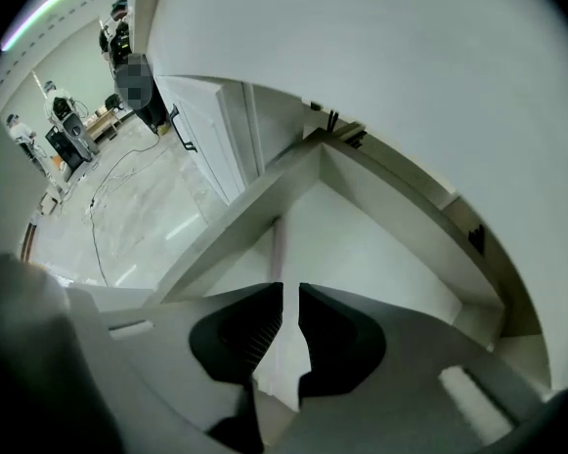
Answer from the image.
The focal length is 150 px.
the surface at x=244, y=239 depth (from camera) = 5.1 in
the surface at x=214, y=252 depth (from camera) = 4.3 in
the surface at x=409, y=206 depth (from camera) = 3.4 in
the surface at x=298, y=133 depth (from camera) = 4.6 in
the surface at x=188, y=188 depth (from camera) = 33.2 in
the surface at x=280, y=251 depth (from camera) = 5.5 in
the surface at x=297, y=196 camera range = 5.7 in
